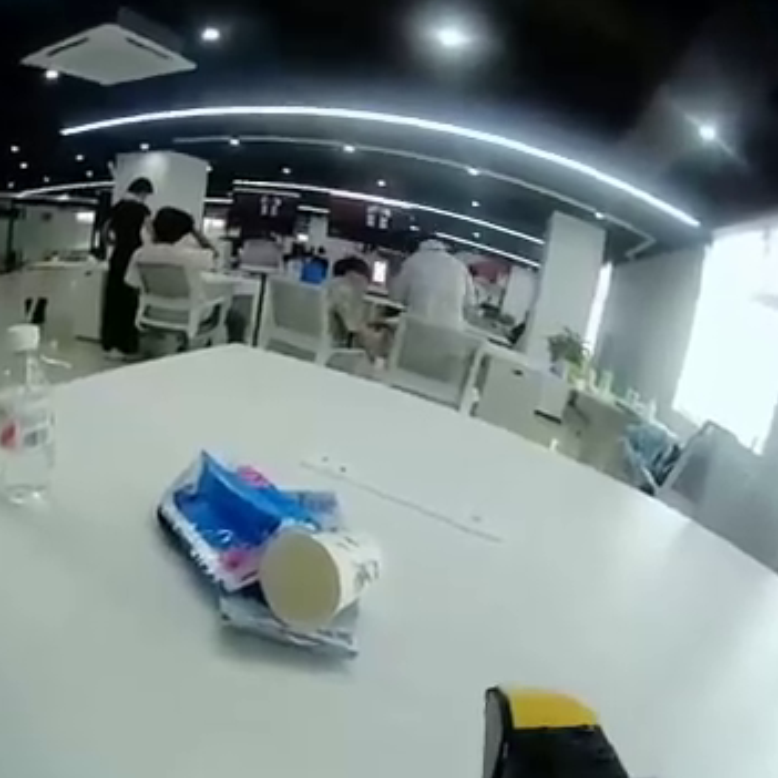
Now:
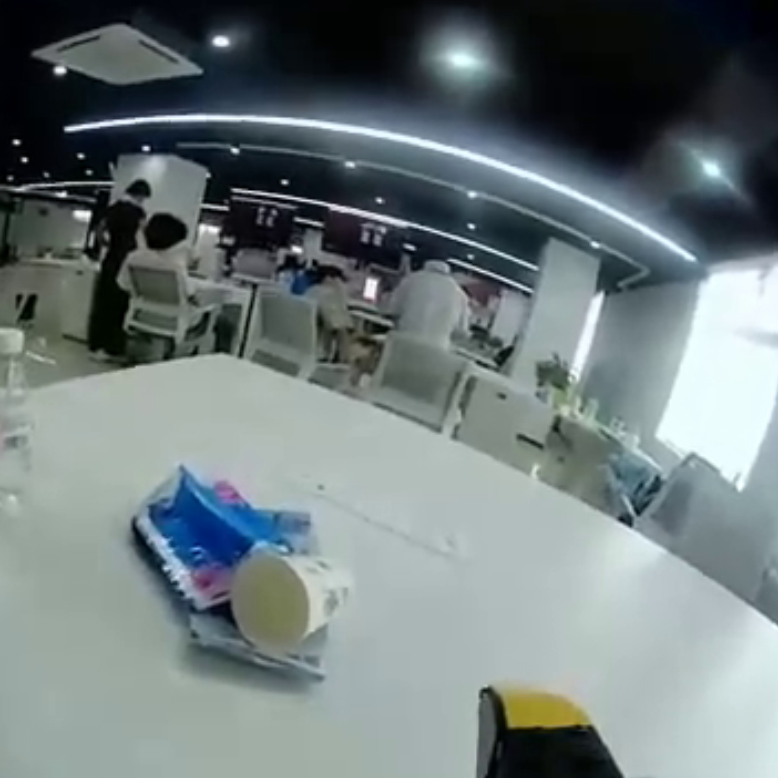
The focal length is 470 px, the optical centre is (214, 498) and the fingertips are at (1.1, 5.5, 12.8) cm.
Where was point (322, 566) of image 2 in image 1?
[350, 542]
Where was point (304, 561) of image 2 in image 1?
[333, 538]
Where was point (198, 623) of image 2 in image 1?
[228, 606]
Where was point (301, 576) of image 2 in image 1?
[330, 552]
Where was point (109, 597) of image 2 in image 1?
[135, 584]
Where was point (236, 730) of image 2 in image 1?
[264, 709]
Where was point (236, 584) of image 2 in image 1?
[264, 563]
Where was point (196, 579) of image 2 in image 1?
[224, 561]
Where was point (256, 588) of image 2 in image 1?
[285, 566]
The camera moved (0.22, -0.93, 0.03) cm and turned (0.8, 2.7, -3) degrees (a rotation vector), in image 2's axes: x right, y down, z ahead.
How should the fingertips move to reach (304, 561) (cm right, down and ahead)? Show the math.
Match in image 1: (333, 538)
Lens distortion: too large to triangulate
Depth: about 33.6 cm
Right of the camera: about 6.6 cm
Down from the camera: about 4.7 cm
Offset = (right, down, depth) - fingertips = (6.6, 4.7, 33.6) - (1.1, 5.5, 12.8) = (5.5, -0.8, 20.8) cm
Between the fingers? no
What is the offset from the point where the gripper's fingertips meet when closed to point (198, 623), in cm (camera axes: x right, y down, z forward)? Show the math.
Match in image 1: (228, 606)
Lens distortion: too large to triangulate
Depth: about 34.8 cm
Right of the camera: about -1.2 cm
Down from the camera: about 9.6 cm
Offset = (right, down, depth) - fingertips = (-1.2, 9.6, 34.8) - (1.1, 5.5, 12.8) = (-2.3, 4.1, 22.0) cm
Between the fingers? no
